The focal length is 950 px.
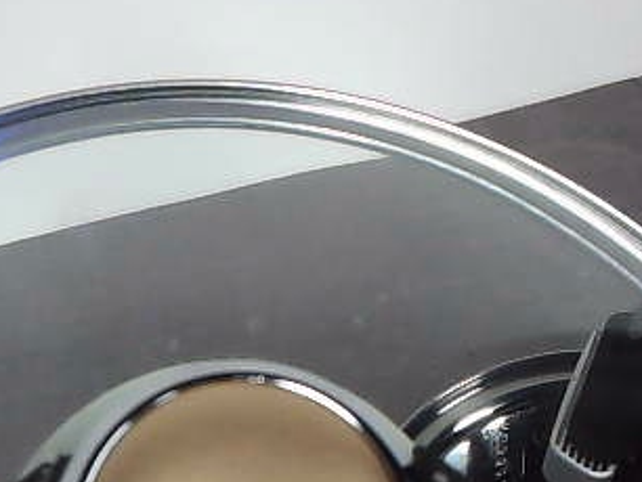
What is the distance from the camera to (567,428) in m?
0.28

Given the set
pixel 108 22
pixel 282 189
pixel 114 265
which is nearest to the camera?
pixel 108 22

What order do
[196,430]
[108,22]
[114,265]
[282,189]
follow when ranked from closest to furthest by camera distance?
[196,430] → [108,22] → [114,265] → [282,189]

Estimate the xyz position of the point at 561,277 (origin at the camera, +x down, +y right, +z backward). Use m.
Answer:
(0.029, 0.181, -0.742)

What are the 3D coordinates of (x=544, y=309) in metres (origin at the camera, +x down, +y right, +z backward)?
(0.051, 0.164, -0.717)

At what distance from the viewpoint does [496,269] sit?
2.489 feet

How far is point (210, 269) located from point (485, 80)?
30.7 centimetres

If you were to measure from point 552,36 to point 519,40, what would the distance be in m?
0.03

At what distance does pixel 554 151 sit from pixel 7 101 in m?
0.48

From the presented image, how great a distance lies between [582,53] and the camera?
35.55 inches

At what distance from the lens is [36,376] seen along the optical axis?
726mm

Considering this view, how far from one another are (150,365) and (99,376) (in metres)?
0.04

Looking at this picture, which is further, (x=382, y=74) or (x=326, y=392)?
(x=382, y=74)

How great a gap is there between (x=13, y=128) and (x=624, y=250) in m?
0.12

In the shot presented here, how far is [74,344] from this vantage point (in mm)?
750

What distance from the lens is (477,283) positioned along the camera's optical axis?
747 mm

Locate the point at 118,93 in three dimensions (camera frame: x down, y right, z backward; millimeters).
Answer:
(-30, -41, -190)

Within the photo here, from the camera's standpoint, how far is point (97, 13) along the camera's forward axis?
758 mm

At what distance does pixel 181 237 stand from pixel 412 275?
0.708ft

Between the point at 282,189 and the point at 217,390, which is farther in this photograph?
the point at 282,189

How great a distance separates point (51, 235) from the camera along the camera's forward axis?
87.6 cm

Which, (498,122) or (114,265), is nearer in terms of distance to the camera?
(114,265)

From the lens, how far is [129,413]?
11.0 centimetres
